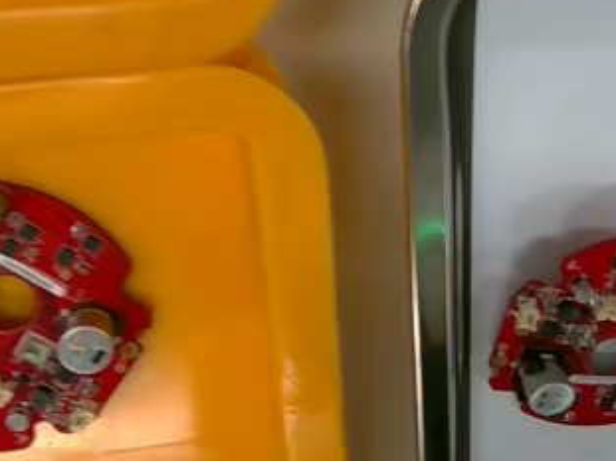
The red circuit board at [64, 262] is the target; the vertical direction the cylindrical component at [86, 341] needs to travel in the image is up.
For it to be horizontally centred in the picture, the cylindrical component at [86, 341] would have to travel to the right.
